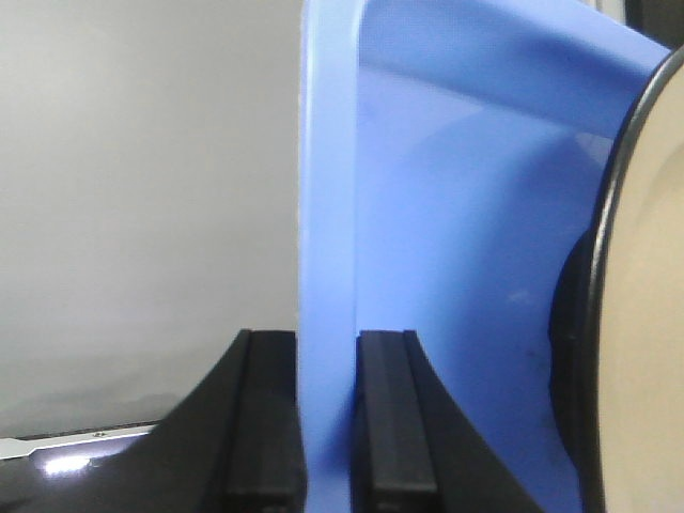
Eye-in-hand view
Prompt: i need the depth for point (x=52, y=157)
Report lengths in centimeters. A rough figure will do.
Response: 100cm

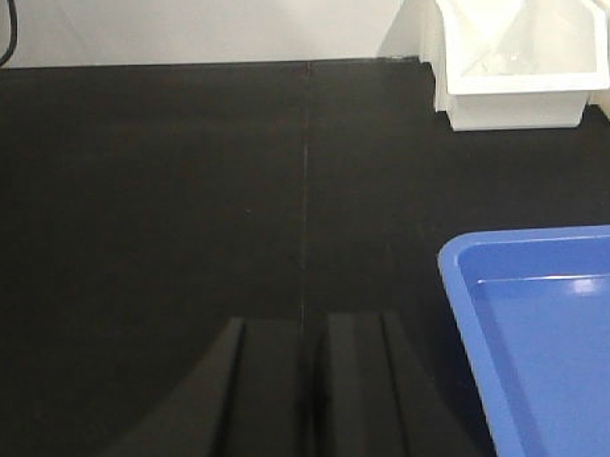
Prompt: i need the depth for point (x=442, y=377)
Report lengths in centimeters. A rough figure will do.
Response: 42cm

